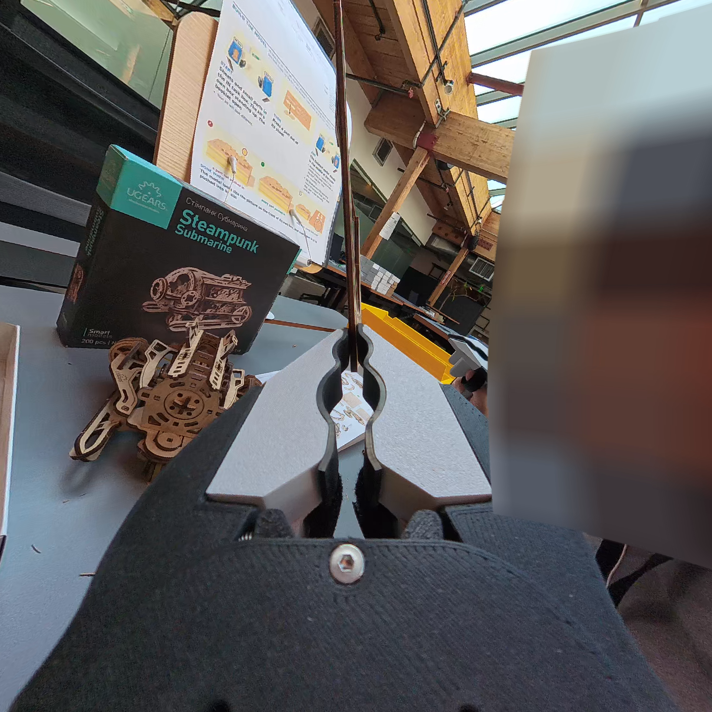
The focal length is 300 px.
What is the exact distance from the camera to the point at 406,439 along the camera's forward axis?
0.077 metres

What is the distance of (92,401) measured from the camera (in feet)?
0.763

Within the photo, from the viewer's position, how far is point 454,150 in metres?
4.415

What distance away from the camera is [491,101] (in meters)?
4.890

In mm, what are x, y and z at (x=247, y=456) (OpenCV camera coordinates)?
(-27, 25, 73)

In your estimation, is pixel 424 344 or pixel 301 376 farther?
pixel 424 344

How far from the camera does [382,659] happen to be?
41mm

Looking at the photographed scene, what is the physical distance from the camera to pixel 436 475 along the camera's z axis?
0.068m

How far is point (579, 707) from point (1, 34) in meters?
1.239

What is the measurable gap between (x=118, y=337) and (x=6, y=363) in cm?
8.4

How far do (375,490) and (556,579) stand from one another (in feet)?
0.129

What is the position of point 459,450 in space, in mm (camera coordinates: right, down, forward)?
(26, 23, 74)

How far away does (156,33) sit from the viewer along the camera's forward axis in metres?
2.855

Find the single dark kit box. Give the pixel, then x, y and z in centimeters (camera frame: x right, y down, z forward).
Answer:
(173, 266), at (-17.3, -8.5, 28.3)

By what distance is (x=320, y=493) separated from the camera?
2.88 inches

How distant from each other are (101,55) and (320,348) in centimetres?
437.0

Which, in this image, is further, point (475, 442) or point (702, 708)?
point (702, 708)

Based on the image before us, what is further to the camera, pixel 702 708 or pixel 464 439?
pixel 702 708
